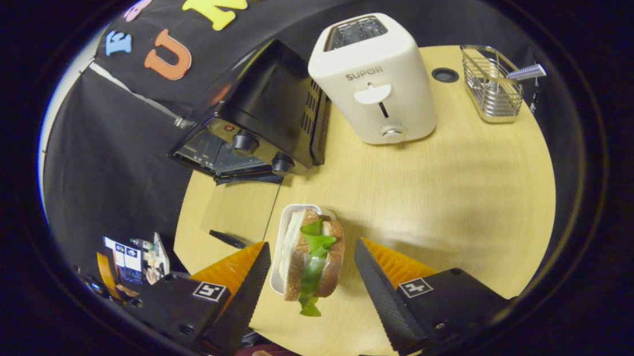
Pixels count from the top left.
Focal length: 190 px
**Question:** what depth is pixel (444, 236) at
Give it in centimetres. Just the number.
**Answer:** 18.2

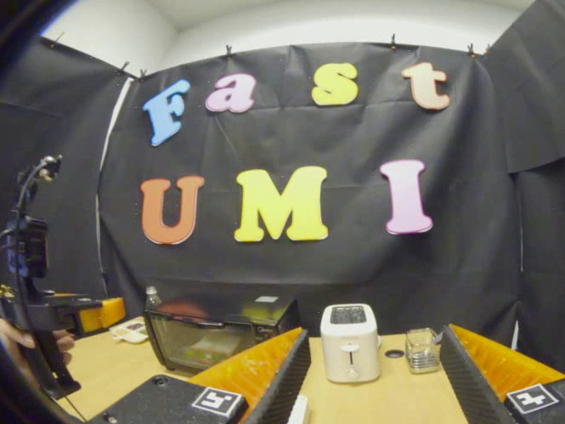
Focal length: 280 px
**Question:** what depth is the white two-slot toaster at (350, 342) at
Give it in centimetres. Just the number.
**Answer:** 52.9

